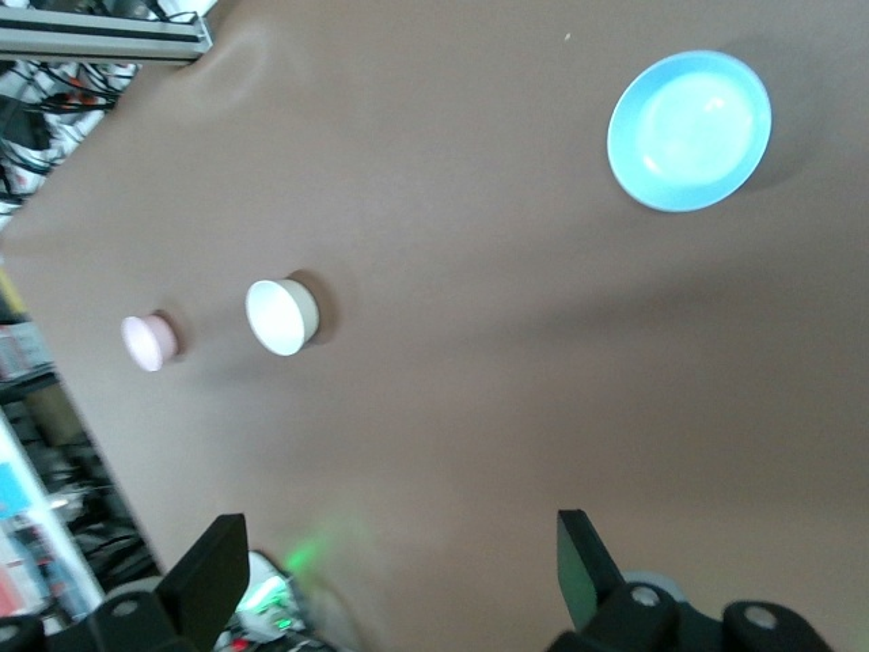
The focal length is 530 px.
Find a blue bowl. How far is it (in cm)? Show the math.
Location: (693, 121)
Endpoints: (637, 78), (741, 183)
Apparent size = √((741 − 637)² + (183 − 78)²) = 148 px
True size ≈ 12.3 cm
Distance from the camera = focal length × true size / apparent size = 530 × 12.3 / 148 = 44.0 cm
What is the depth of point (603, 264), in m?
0.531
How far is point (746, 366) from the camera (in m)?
0.490
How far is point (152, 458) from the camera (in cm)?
132.9
